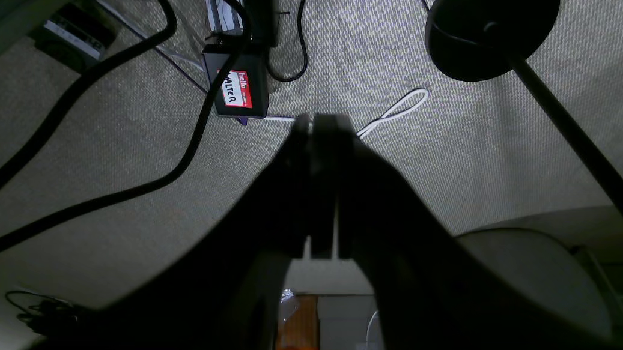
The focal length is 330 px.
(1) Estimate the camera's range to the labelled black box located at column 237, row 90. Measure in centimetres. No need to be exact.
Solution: 59 cm.
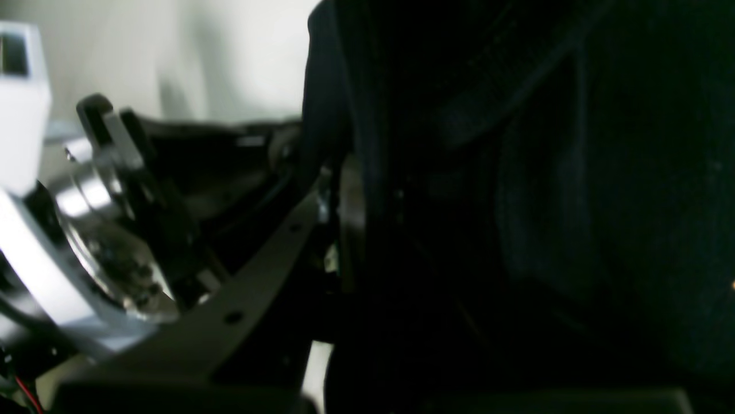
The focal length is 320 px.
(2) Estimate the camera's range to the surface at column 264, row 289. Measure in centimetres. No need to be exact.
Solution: 6 cm.
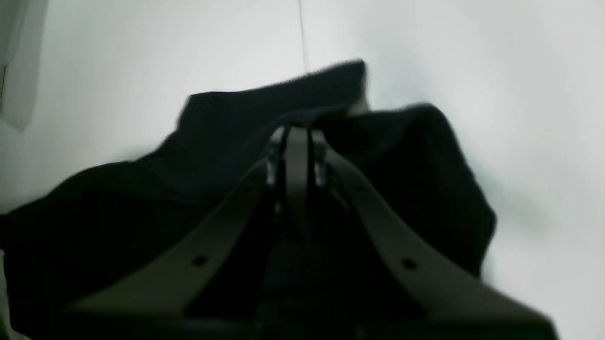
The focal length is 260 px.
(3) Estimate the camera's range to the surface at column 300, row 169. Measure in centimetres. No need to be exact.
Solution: 10 cm.
